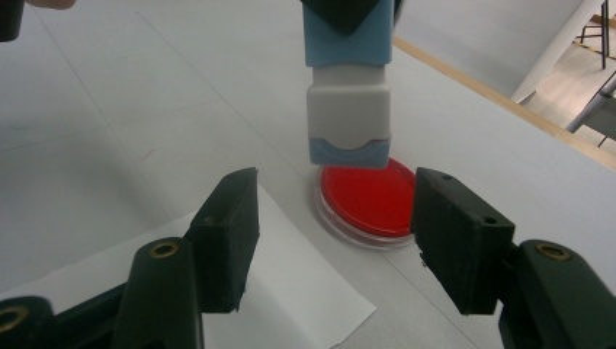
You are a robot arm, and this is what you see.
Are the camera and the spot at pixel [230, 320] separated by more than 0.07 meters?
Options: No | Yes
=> Yes
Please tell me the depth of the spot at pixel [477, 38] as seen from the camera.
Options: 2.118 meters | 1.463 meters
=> 1.463 meters
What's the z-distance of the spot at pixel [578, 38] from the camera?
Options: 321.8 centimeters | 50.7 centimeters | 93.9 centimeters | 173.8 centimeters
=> 321.8 centimeters
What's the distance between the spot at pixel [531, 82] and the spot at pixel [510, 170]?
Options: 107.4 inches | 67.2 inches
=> 67.2 inches
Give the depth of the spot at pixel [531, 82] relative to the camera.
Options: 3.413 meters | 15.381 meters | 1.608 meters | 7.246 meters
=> 1.608 meters
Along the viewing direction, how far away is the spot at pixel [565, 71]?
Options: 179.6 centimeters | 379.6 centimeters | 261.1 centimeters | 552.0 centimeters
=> 261.1 centimeters
